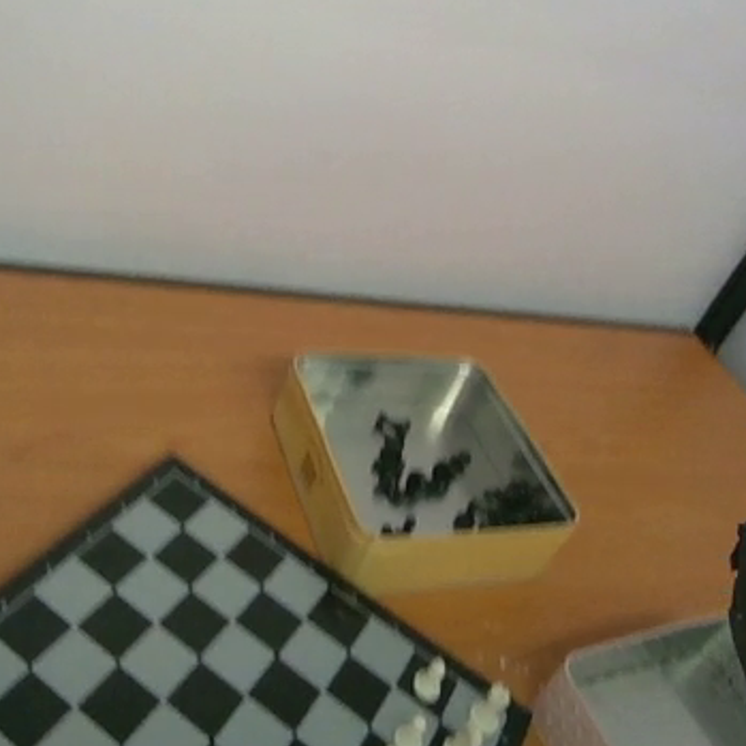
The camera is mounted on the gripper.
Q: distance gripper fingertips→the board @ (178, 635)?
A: around 42.3 centimeters
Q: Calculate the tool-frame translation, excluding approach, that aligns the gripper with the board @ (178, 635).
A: left: 9.3 centimeters, down: 31.9 centimeters
